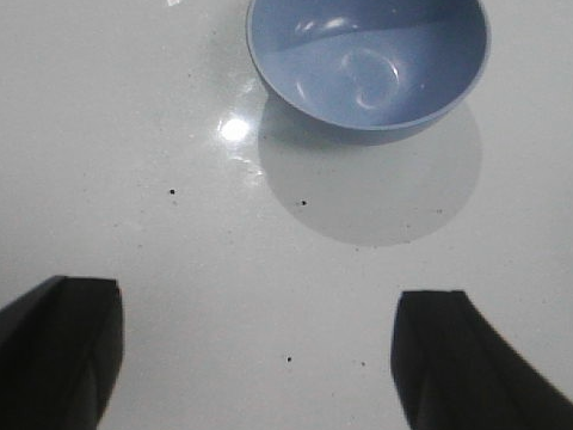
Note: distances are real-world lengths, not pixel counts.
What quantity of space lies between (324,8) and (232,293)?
0.629 ft

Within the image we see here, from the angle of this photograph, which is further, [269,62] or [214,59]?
[214,59]

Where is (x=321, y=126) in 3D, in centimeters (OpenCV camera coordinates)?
(1.8, -4.7, 30.6)

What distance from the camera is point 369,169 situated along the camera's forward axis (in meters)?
0.353

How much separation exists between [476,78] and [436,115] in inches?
1.27

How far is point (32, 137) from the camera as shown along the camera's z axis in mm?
357

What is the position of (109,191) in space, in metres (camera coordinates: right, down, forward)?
(-0.105, -0.014, 0.344)

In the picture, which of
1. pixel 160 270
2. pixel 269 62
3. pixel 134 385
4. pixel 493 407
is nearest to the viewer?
pixel 493 407

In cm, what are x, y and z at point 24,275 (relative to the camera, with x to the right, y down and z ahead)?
(-14.6, 3.3, 32.4)

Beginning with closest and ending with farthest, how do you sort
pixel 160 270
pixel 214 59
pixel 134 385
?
pixel 134 385 < pixel 160 270 < pixel 214 59

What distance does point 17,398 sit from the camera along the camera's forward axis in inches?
3.15

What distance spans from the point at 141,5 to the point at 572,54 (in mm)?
290

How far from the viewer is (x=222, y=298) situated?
320mm

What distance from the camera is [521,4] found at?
403mm

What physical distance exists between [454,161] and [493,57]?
8.4 centimetres

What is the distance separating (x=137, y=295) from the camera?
1.050ft

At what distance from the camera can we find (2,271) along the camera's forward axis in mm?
324

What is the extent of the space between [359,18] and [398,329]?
312 millimetres

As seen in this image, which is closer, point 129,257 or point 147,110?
point 129,257

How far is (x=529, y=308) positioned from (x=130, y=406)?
0.214 m

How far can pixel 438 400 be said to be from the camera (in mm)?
86

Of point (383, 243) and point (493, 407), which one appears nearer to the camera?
point (493, 407)

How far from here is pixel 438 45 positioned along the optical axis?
35.8 cm
